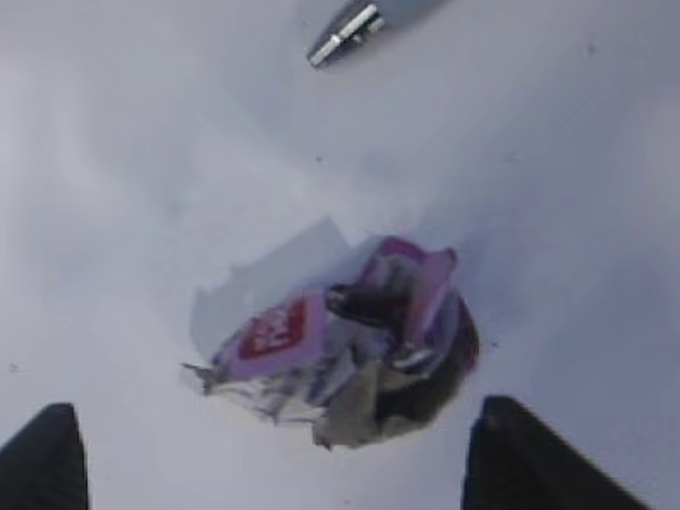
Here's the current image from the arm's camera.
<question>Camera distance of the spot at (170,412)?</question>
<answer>Roughly 19.2 cm</answer>
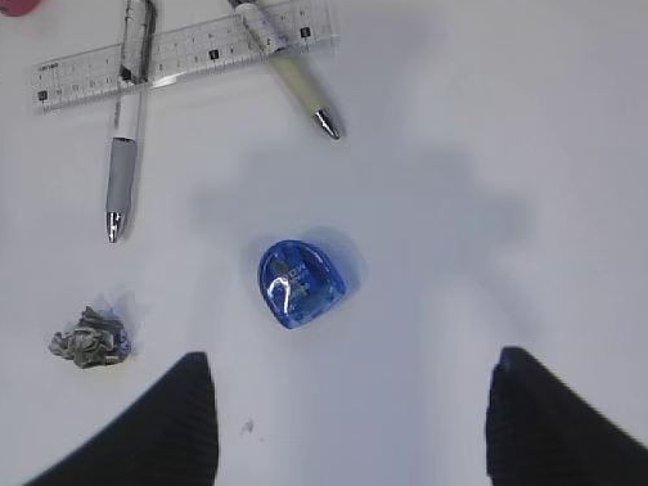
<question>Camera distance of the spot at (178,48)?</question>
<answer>Roughly 34.5 cm</answer>
